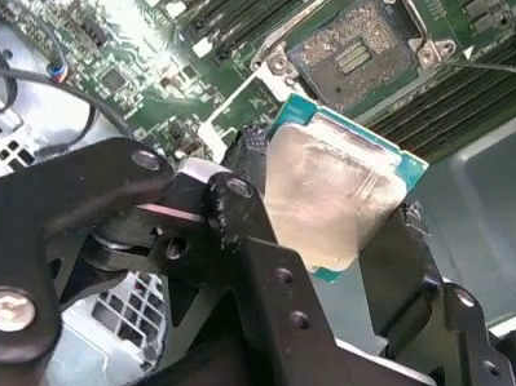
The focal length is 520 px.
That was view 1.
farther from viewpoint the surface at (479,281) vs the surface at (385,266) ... The surface at (479,281).
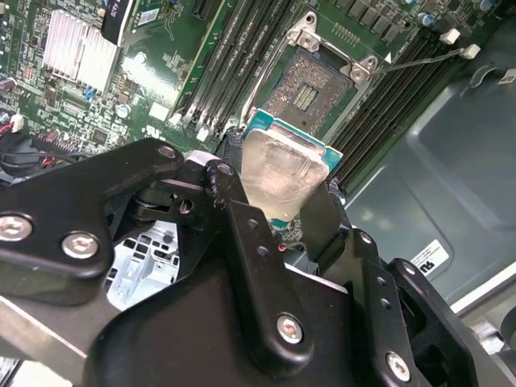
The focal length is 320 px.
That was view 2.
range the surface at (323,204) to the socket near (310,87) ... 5.2 in.
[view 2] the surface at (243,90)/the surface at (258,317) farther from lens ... The surface at (243,90).
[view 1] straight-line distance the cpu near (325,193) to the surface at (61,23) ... 8.7 in.
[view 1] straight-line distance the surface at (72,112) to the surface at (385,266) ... 10.4 in.
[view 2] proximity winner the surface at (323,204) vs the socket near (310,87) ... The surface at (323,204).
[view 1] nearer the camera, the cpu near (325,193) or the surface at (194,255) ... The surface at (194,255).
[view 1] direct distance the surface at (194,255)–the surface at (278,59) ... 8.2 in.
